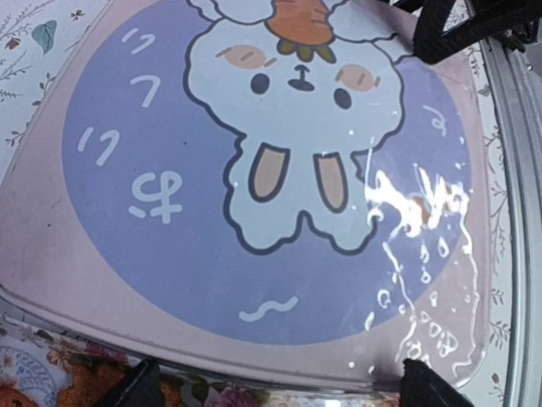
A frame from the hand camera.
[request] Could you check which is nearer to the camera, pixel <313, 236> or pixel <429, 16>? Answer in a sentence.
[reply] I'd say pixel <313, 236>.
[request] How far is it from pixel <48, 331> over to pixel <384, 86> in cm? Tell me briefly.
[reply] About 17.9 cm.
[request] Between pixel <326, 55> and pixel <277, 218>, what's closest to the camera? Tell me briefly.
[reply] pixel <277, 218>
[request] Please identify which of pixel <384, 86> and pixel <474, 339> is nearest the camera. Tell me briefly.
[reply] Pixel <474, 339>.
